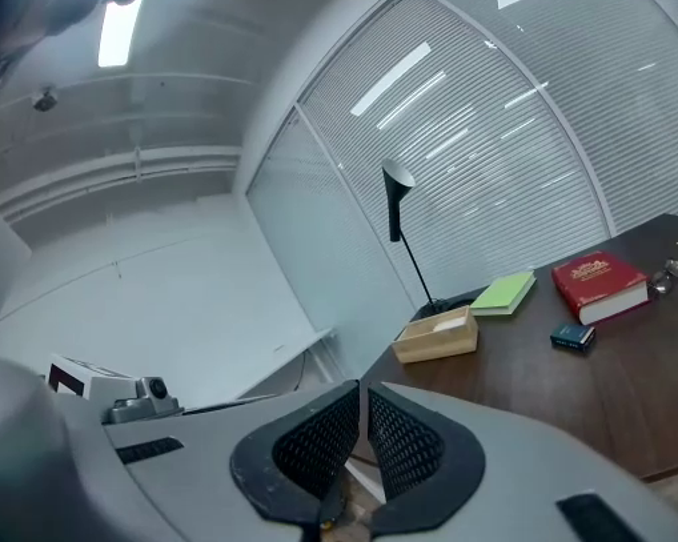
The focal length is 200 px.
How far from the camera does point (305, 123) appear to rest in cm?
123.8

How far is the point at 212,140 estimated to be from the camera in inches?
72.73

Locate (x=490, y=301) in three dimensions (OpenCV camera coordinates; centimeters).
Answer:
(48.1, 9.4, 52.8)

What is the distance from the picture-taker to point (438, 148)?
2.646ft

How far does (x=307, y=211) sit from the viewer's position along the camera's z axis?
1.489 m

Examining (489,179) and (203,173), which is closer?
(489,179)

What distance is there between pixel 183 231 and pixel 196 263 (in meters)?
0.363

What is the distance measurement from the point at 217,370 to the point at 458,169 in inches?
79.98

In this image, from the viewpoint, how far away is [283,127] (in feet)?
4.621

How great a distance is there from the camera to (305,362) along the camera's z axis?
1.689m

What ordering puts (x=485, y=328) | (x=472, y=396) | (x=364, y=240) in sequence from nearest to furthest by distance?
(x=472, y=396), (x=485, y=328), (x=364, y=240)

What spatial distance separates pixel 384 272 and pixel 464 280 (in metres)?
0.477

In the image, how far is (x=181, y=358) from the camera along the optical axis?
1.279m

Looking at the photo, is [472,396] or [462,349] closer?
[472,396]

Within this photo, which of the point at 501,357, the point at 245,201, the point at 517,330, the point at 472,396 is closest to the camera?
the point at 472,396

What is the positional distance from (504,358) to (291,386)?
1.645 m

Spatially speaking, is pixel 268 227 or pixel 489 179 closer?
pixel 489 179

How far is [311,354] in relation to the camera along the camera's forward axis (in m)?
1.735

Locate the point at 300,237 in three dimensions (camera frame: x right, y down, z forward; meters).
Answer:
(-0.313, -0.268, 1.619)

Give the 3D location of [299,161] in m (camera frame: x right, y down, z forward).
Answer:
(-0.307, -0.807, 1.404)

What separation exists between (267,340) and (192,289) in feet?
2.506

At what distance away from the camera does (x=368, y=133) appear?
1.013 m

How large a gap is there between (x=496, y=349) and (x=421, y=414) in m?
0.453
